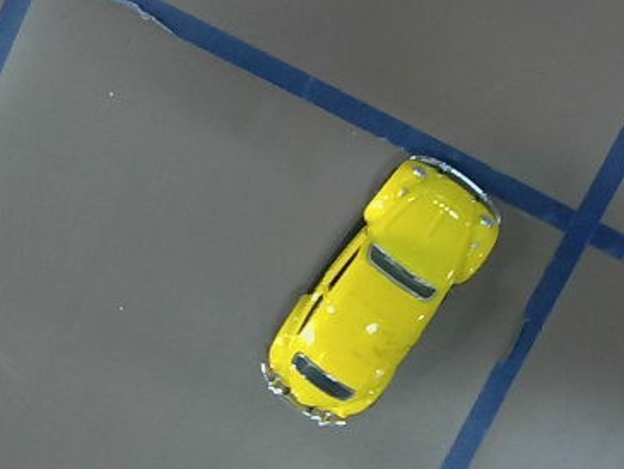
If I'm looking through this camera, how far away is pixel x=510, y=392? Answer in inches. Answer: 11.3 in
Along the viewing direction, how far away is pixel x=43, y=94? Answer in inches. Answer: 11.5 in
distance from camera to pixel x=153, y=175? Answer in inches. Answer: 11.5 in
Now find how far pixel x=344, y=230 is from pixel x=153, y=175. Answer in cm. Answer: 7.2 cm
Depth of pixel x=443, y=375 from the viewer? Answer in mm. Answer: 290 mm
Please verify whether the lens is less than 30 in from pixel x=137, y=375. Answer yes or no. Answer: Yes
